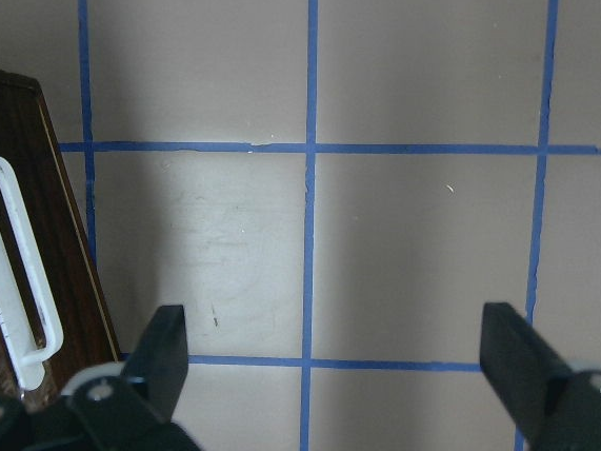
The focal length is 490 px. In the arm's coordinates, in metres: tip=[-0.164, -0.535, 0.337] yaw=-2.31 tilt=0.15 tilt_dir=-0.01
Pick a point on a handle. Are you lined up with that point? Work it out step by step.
Handle: pixel (27, 358)
Where the gripper would land: (351, 200)
Offset right in the picture ≈ -0.239 m
Offset up in the picture ≈ -0.100 m
Picture right, in the arm's axes = (cos(yaw), sin(yaw)) = (cos(-2.31), sin(-2.31)) = (-0.674, -0.739)
Picture up, in the arm's axes = (-sin(yaw), cos(yaw)) = (0.739, -0.674)
Move = offset right · picture right + offset up · picture up = -0.239 · (-0.674, -0.739) + (-0.100) · (0.739, -0.674) = (0.087, 0.244) m
New position = tip + move = (-0.164, -0.535) + (0.087, 0.244) = (-0.077, -0.291) m
Distance to move = √(0.087² + 0.244²) = 0.259 m
Lined up (within 0.02 m)? 0.259 ≥ 0.02, so no
